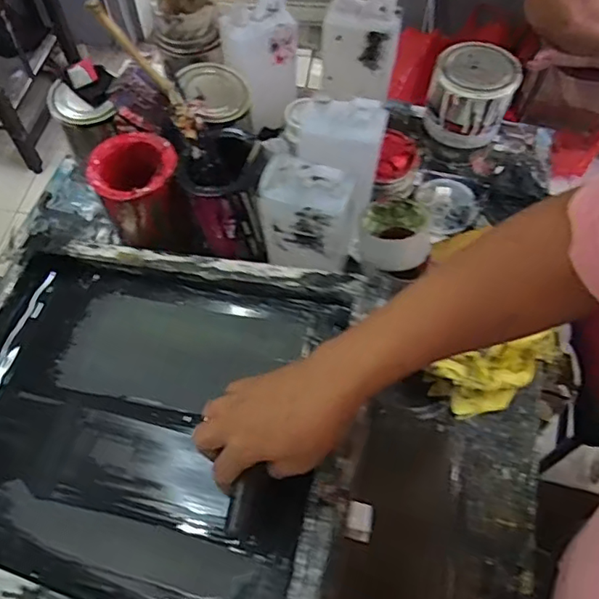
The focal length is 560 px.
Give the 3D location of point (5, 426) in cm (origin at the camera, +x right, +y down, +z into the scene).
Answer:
(-34.5, 14.8, 63.9)

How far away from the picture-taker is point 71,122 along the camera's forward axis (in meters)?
0.717

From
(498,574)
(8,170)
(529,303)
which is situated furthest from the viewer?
(8,170)

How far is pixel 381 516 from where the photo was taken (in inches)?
25.70

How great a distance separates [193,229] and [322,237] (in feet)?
0.686

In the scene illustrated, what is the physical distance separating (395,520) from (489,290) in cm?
34.1

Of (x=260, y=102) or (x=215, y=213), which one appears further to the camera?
(x=260, y=102)

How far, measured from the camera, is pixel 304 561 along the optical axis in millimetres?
495

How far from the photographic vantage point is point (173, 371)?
0.653 m

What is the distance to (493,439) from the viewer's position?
2.266 ft

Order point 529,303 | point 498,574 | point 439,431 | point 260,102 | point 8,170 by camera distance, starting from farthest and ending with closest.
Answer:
point 8,170
point 260,102
point 439,431
point 498,574
point 529,303

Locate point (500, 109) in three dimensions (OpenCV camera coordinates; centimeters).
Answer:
(27.6, -26.6, 78.3)

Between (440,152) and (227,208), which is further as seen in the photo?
(440,152)

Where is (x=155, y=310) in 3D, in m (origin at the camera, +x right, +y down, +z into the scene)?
(-0.179, 0.012, 0.680)

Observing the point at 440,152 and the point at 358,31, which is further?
the point at 440,152

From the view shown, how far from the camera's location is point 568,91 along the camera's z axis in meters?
1.949

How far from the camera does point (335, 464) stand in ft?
1.730

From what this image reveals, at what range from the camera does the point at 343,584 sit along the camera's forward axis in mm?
625

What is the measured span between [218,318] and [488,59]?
0.513m

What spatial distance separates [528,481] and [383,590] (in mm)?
200

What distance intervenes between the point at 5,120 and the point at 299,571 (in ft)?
5.588

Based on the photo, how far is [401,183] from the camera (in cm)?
77.9

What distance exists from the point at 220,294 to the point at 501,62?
0.499m
